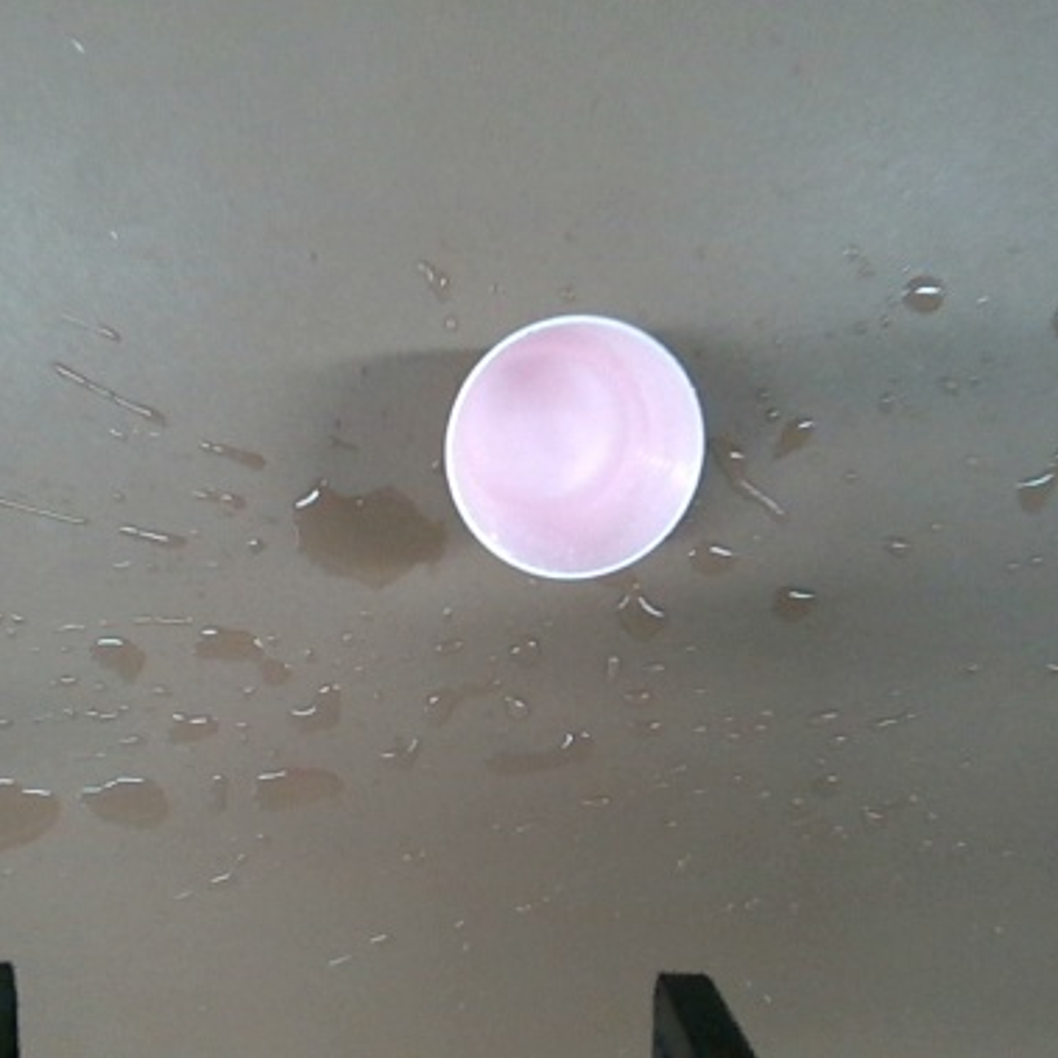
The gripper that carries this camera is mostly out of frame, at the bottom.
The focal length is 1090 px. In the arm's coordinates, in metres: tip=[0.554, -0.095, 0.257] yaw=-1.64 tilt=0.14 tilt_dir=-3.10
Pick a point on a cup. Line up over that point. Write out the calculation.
Cup: pixel (570, 450)
Where the gripper would land: (367, 631)
Error right in the image ≈ 0.075 m
Error up in the image ≈ 0.069 m
Image right, in the arm's axes = (cos(yaw), sin(yaw)) = (cos(-1.64), sin(-1.64)) = (-0.069, -0.998)
Image up, in the arm's axes = (-sin(yaw), cos(yaw)) = (0.998, -0.069)
Move = error right × image right + error up × image up = 0.075 × (-0.069, -0.998) + 0.069 × (0.998, -0.069) = (0.064, -0.080) m
Goal = tip + move = (0.554, -0.095) + (0.064, -0.080) = (0.618, -0.175) m
Length of the move = √(0.064² + (-0.080)²) = 0.102 m
Lined up before moving (within 0.02 m)? 0.102 ≥ 0.02, so no
